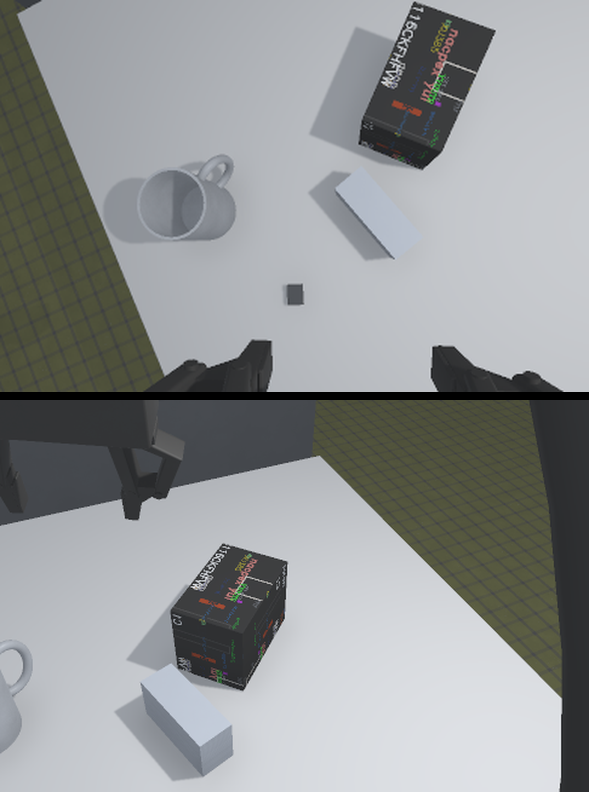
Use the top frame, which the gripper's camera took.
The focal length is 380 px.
The distance from the gripper fingertips to the block at (295, 295) is what?
33.9 cm.
For the fingers to point straight at the box at (423, 85), how much horizontal and vertical travel is needed?
Right by 8.6 cm and up by 14.7 cm.
Moving forward 15 cm along where it's aimed, does the hand stay short of the box at (423, 85)? (yes/no)
Yes.
For the TCP to reach the mug, what translation is needed in the TCP frame?
Left by 19.7 cm, up by 2.1 cm and forward by 36.1 cm.
